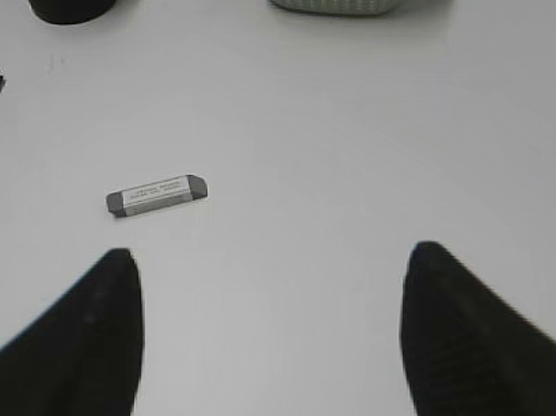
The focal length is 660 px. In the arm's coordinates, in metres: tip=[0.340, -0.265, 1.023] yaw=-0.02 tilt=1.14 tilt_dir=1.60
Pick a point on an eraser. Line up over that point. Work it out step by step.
Eraser: pixel (162, 194)
Going straight down, the gripper lands: below the picture
Gap right in the picture ~ -0.091 m
Gap up in the picture ~ 0.205 m
Picture right, in the arm's axes = (cos(yaw), sin(yaw)) = (cos(-0.02), sin(-0.02)) = (1.000, -0.020)
Picture up, in the arm's axes = (-sin(yaw), cos(yaw)) = (0.020, 1.000)
Move = gap right * picture right + gap up * picture up = -0.091 * (1.000, -0.020) + 0.205 * (0.020, 1.000) = (-0.087, 0.207) m
Goal = tip + move = (0.340, -0.265) + (-0.087, 0.207) = (0.253, -0.058) m
Distance to move = sqrt((-0.087)**2 + 0.207**2) = 0.225 m
Lined up already (within 0.02 m)? 0.225 >= 0.02, so no
